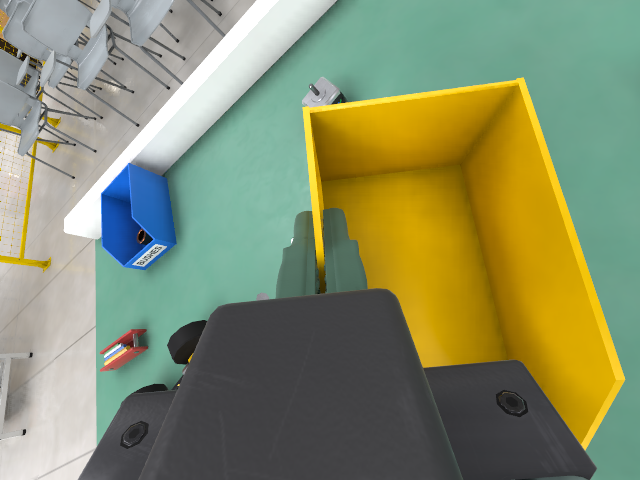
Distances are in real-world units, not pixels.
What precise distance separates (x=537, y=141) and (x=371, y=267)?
0.105 m

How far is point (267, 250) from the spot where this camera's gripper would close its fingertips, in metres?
0.275

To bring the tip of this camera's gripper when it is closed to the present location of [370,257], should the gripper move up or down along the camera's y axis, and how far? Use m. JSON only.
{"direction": "down", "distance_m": 0.020}

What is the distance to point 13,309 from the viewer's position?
131.36 inches

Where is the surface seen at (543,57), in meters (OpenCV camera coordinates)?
(0.215, -0.176, 0.296)

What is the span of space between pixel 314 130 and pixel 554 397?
16.6 centimetres

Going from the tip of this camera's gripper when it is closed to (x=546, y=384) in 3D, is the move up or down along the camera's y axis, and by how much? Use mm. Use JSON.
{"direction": "down", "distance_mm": 75}

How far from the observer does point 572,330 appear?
4.77 inches

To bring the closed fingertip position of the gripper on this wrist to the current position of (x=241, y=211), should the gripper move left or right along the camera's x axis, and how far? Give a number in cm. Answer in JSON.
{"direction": "left", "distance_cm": 12.3}

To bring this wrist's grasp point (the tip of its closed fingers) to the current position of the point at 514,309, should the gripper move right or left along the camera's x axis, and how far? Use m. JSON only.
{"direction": "right", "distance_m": 0.101}

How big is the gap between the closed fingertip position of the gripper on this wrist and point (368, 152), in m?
0.052

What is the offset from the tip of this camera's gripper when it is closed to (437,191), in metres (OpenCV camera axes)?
(0.077, -0.023, 0.034)

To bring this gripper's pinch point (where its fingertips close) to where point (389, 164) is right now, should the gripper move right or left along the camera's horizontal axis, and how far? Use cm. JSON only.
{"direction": "right", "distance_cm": 4.4}

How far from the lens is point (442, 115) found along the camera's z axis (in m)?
0.153

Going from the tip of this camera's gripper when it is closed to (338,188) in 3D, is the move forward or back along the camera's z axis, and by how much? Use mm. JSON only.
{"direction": "forward", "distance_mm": 40}

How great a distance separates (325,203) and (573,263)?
13.3 centimetres

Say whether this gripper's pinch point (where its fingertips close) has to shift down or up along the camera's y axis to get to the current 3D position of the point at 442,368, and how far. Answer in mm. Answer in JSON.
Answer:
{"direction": "down", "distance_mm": 34}

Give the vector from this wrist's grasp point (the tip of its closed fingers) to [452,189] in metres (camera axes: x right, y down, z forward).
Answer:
(0.086, -0.024, 0.033)

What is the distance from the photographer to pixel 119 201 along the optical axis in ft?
2.046

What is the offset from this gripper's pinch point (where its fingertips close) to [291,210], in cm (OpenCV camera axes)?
(-4.0, -3.2, 25.7)
